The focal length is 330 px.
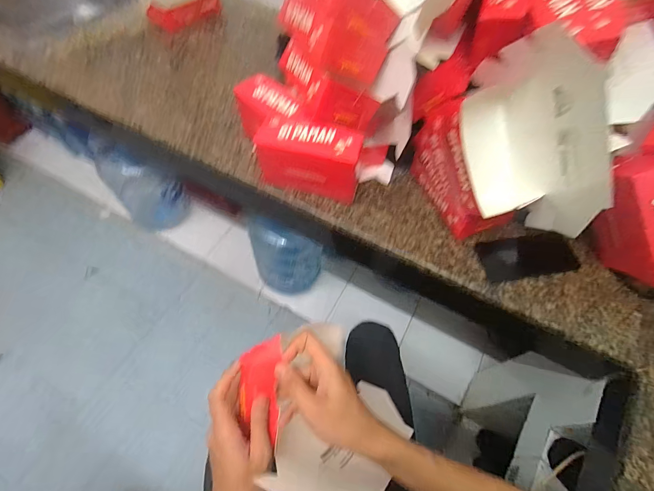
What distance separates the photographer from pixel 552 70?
431 millimetres

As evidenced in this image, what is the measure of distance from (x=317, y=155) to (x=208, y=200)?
1074 millimetres

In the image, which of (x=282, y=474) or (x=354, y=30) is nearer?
(x=282, y=474)

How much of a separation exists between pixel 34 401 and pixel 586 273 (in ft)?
5.74

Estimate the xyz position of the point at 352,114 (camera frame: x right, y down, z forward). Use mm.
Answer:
(44, -220, 555)

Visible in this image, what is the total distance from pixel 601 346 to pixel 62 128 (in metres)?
2.11

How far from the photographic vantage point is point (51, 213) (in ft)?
5.26

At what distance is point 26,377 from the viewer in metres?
1.26

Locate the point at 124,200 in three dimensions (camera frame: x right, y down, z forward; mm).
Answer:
(-907, -202, 1493)

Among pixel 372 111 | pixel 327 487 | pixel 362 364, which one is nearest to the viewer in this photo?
pixel 327 487

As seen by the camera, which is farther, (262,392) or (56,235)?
(56,235)

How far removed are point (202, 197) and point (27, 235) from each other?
0.85 m

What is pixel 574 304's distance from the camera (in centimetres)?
53.8

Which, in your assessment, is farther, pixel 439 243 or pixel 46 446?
pixel 46 446

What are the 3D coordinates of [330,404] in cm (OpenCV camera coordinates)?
(0.4, 16.3, 33.7)

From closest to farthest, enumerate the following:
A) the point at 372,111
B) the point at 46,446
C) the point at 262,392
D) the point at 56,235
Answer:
the point at 262,392 < the point at 372,111 < the point at 46,446 < the point at 56,235

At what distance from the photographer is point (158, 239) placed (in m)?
1.49

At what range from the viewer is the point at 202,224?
150.2cm

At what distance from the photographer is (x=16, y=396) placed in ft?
4.06

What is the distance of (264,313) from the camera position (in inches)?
53.91

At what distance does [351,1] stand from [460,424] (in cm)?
128.6

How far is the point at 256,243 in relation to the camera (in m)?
1.30

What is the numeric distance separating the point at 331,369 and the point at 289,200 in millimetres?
367
